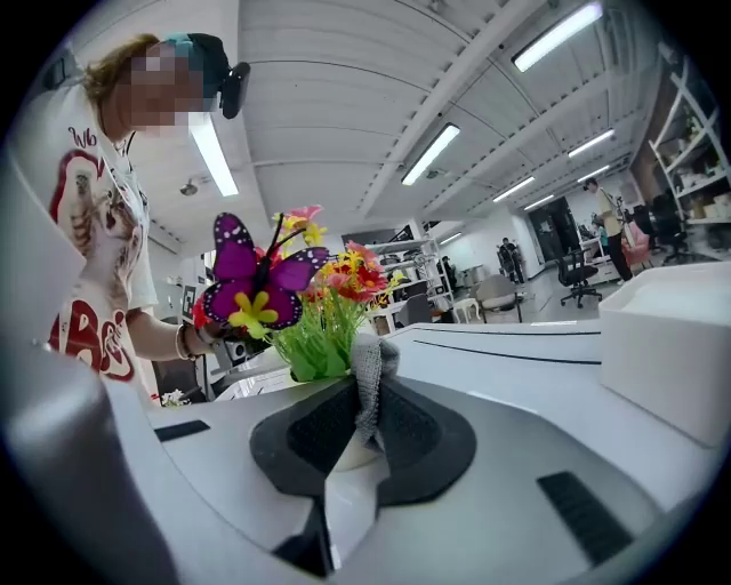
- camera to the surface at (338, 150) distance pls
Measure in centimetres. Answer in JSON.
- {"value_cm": 194}
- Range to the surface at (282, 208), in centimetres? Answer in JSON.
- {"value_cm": 283}
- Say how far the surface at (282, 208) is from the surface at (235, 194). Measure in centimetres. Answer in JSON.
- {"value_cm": 91}
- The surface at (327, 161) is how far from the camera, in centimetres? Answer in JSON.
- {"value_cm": 210}
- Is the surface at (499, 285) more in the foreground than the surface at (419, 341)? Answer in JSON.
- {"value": false}
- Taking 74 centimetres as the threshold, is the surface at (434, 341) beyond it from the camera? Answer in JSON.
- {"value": false}
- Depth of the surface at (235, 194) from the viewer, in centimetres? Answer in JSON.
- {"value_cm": 202}
